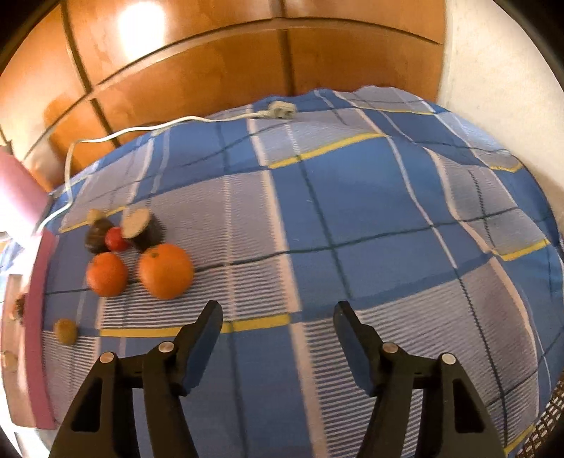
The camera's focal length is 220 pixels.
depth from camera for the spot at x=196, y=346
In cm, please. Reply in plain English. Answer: The estimated depth of the spot at x=196, y=346 from the camera is 7.2 centimetres.
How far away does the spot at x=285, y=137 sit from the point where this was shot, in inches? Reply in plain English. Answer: From the lens, the spot at x=285, y=137 is about 8.1 inches away.
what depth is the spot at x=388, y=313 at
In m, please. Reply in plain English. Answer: The depth of the spot at x=388, y=313 is 0.117 metres.
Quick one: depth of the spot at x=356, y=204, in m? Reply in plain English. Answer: In this image, the depth of the spot at x=356, y=204 is roughly 0.170 metres.
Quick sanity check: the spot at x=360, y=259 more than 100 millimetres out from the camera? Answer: yes
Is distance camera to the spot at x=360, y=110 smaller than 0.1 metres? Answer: no
